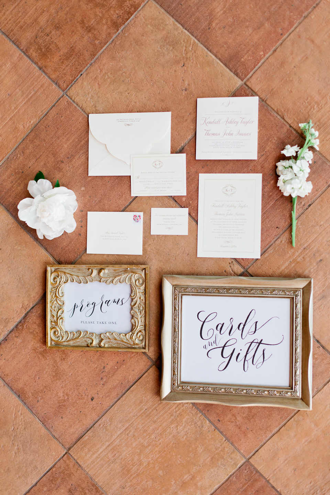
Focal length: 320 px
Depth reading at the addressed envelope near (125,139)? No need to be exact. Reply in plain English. The depth at the addressed envelope near (125,139) is 71 cm.
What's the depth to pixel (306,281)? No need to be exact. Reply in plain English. Looking through the camera, pixel (306,281) is about 67 cm away.
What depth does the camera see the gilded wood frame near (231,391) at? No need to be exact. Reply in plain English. From where the picture was taken, the gilded wood frame near (231,391) is about 68 cm away.
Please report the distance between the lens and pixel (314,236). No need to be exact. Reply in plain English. In this image, the depth of pixel (314,236) is roughly 69 cm.
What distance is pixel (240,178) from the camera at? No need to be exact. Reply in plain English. Pixel (240,178) sits 70 cm from the camera.
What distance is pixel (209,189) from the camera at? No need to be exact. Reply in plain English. The depth at pixel (209,189) is 70 cm.
